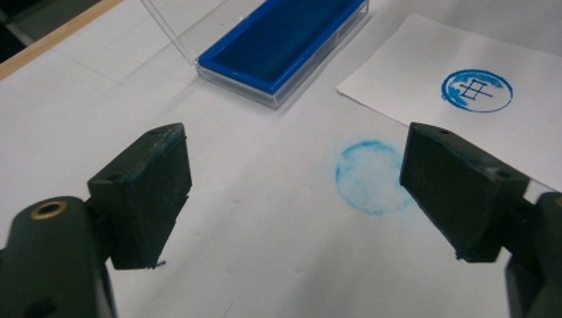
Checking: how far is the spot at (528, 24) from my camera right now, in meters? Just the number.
0.212

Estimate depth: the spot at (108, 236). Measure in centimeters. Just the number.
7.1

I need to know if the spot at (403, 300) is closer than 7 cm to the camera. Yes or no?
no

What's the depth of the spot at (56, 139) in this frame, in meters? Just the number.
0.237

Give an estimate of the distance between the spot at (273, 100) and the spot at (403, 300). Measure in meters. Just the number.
0.143

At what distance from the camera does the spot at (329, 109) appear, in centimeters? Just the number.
20.0

